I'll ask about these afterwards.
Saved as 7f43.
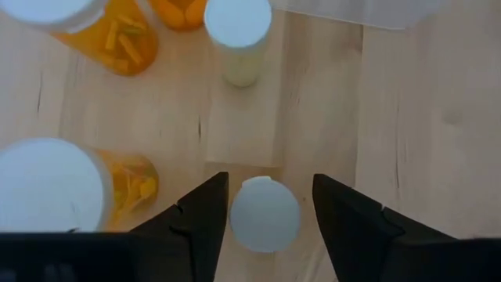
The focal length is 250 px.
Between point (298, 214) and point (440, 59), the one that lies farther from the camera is point (440, 59).
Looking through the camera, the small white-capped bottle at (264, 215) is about 88 millimeters away.
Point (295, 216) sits 89 millimeters from the camera.
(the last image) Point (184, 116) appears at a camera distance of 155 millimeters.
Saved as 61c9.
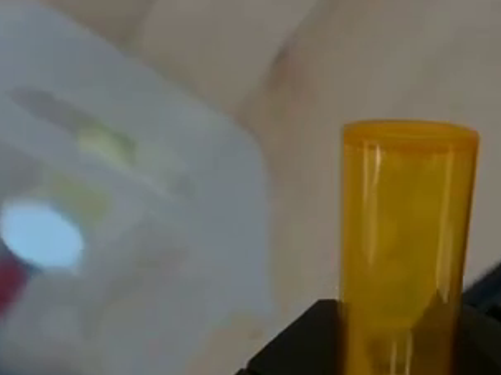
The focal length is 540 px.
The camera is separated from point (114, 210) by 266 millimeters.
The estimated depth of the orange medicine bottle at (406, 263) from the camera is 82 millimeters.
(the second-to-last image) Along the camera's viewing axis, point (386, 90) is 160 millimeters out.
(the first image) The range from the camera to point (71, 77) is 155 millimeters.
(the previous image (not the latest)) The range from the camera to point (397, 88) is 160 millimeters.
